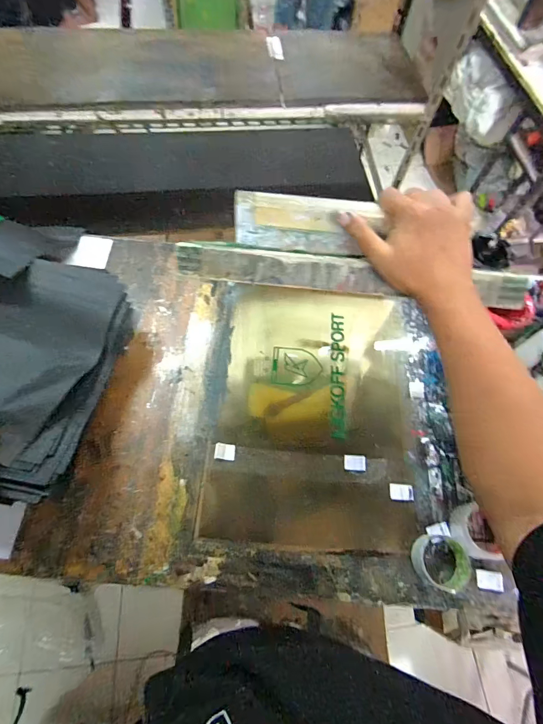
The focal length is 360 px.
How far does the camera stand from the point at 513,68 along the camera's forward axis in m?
1.551

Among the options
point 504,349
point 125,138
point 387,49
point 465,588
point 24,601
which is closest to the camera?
point 504,349

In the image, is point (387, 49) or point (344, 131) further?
point (344, 131)

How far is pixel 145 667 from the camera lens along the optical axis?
1.224 meters

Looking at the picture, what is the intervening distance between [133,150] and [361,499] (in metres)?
1.162

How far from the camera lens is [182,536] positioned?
25.75 inches

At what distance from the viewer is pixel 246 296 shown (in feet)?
3.082

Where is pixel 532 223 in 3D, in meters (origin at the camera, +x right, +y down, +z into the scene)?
(1.253, -0.666, 1.746)

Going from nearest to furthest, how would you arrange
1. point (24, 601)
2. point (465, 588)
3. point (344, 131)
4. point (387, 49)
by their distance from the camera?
point (465, 588) → point (24, 601) → point (387, 49) → point (344, 131)

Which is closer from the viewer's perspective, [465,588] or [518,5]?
[465,588]

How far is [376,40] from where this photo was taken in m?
1.439

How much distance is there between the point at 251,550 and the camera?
652mm

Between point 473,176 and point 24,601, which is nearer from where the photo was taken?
point 24,601

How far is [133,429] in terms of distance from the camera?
28.80 inches

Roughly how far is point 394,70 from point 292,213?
5.026 feet

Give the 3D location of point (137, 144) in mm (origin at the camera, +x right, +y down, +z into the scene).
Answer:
(-407, -663, 1108)

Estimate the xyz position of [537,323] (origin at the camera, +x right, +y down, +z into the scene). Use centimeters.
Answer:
(52.6, -7.7, 71.9)

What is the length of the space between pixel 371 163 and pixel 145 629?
2064mm

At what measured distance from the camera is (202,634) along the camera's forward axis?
0.639 m

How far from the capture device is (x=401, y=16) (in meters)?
1.342

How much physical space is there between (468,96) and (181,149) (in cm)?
162.3

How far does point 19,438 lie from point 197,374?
0.334 metres

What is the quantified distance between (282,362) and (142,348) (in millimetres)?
313
